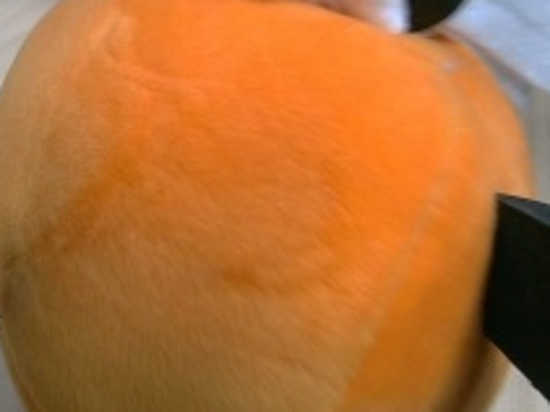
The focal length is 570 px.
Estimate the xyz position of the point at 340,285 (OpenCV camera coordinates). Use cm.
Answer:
(0.9, 1.2, 8.7)

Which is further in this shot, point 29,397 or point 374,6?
point 374,6

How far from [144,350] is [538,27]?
115 millimetres

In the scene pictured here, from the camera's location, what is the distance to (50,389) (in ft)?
0.258

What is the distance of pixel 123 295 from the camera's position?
0.246 ft

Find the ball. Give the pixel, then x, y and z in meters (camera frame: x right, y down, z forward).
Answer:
(241,246), at (-0.005, 0.006, 0.084)

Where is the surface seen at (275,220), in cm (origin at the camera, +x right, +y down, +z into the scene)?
(0.0, 0.2, 8.5)

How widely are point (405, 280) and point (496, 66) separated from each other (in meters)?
0.071

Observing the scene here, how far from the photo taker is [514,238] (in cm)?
9.1

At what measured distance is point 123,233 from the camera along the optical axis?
84 millimetres

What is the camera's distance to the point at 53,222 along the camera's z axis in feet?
0.250

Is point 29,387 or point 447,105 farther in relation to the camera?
point 447,105

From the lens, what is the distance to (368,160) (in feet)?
0.293

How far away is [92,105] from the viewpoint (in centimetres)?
8.4

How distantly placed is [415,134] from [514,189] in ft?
0.067

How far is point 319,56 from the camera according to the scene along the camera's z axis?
0.093 meters

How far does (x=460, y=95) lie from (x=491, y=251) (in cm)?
3.1
